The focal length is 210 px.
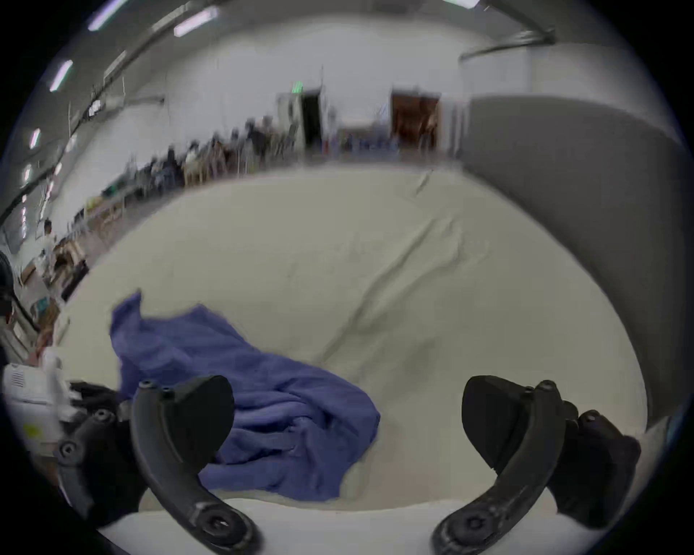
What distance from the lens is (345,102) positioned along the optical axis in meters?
4.690

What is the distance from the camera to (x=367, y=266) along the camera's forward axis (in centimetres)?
33.0

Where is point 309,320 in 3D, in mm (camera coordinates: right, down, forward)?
(-49, 55, 261)

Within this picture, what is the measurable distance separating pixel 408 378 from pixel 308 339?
4.92 inches

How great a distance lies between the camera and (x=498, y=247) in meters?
0.352

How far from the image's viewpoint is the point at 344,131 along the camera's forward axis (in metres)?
5.269

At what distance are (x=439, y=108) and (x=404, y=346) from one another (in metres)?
7.562

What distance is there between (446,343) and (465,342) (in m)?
0.026

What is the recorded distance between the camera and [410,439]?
0.150m

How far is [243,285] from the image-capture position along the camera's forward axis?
0.315 meters

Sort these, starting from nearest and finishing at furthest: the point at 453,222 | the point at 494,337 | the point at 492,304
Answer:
the point at 494,337 < the point at 492,304 < the point at 453,222

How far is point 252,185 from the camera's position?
2.452 ft

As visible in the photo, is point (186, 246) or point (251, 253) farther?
point (186, 246)

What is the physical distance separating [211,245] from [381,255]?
0.391 m

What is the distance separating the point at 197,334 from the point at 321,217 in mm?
356

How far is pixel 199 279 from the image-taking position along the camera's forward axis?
0.333m

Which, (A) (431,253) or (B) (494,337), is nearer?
(B) (494,337)

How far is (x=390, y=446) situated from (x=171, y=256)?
0.601 meters

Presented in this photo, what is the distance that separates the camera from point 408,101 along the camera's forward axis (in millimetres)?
4774

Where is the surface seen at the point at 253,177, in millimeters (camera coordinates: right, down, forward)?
(-449, -486, 853)

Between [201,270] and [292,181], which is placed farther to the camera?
[292,181]

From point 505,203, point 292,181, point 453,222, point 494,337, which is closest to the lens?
point 494,337

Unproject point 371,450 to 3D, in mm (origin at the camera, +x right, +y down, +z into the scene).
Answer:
(23, 161, 146)
